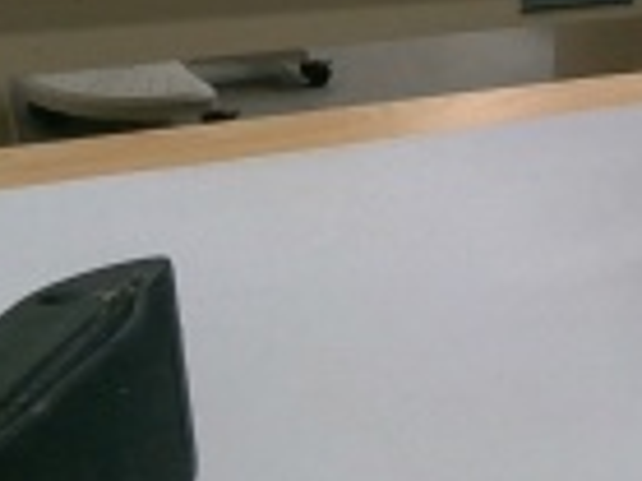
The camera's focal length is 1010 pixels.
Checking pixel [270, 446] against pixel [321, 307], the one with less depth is pixel [270, 446].
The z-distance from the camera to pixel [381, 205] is 39.4 cm.
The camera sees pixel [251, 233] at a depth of 38.0 cm.
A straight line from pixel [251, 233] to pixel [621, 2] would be 138.5 cm long.
